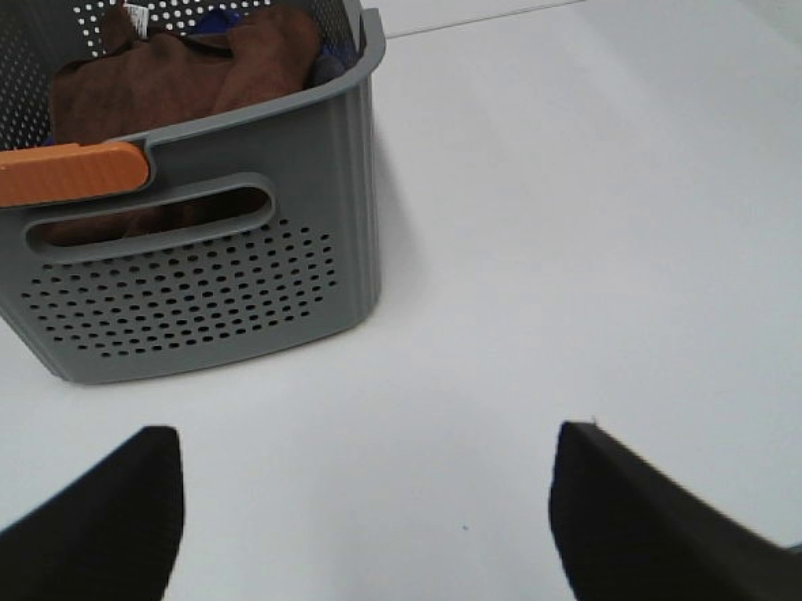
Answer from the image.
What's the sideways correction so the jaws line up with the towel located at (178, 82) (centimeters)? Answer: Left by 12.2 centimeters
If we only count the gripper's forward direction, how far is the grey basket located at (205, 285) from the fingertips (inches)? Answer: 10.1 inches
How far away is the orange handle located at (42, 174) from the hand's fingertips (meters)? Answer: 0.236 meters
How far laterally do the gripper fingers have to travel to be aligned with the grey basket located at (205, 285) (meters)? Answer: Left by 0.087 meters
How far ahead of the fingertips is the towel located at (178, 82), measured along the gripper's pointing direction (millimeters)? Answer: 382 millimeters
